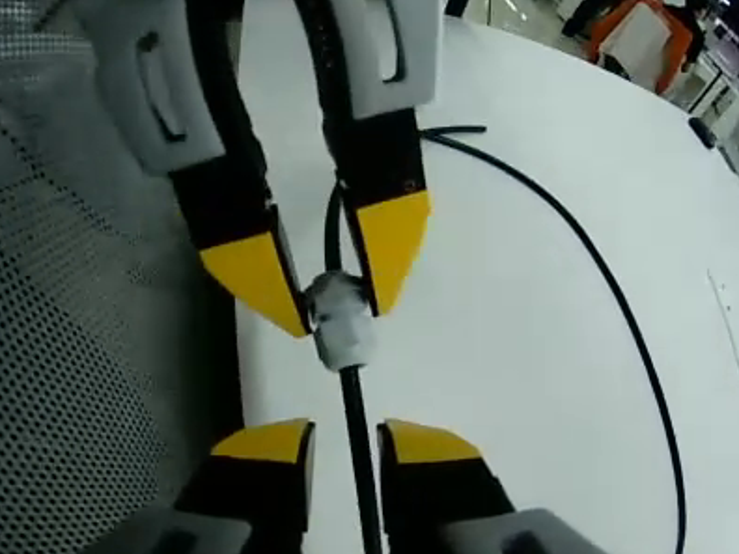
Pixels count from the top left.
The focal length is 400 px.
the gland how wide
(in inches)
0.8 inches
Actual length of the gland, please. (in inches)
1.2 inches
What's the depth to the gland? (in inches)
4.9 inches
